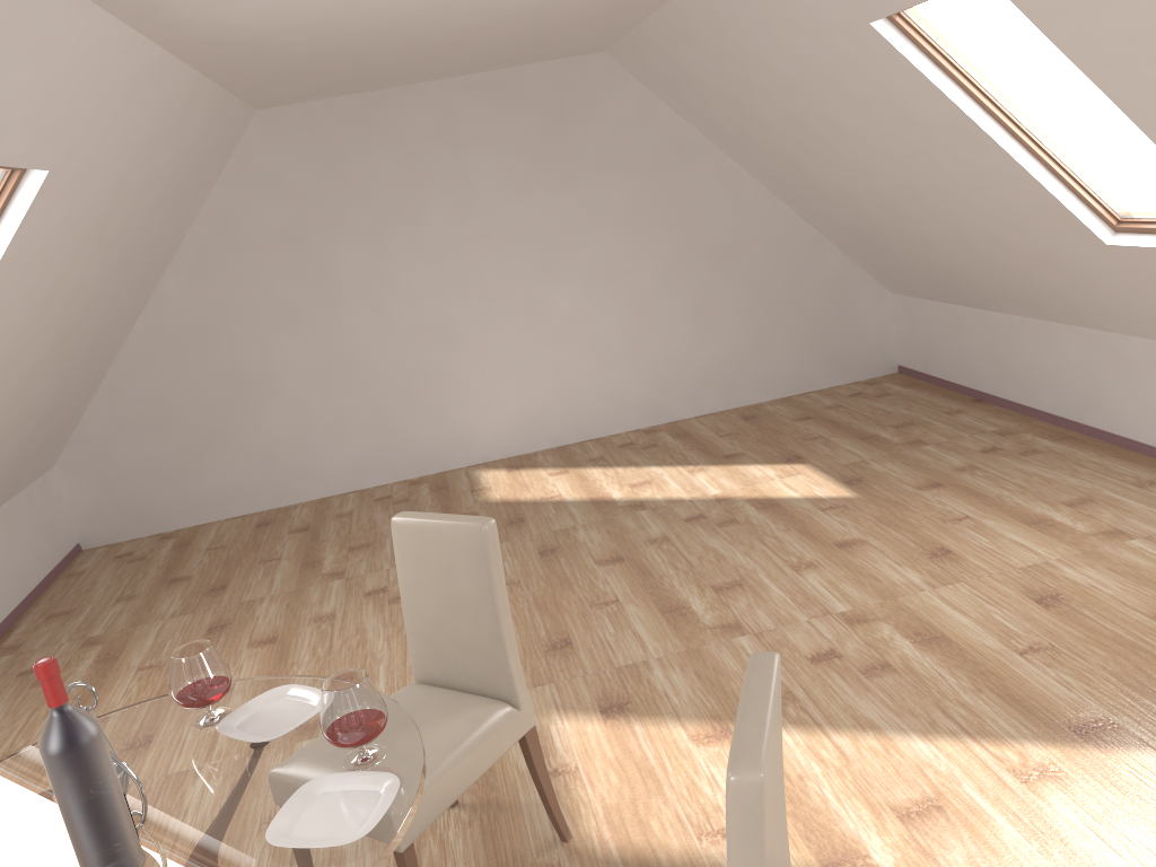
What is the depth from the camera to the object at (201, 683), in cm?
234.8
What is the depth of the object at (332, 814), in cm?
188.6
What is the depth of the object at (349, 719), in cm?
205.2
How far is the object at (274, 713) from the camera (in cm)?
230.3
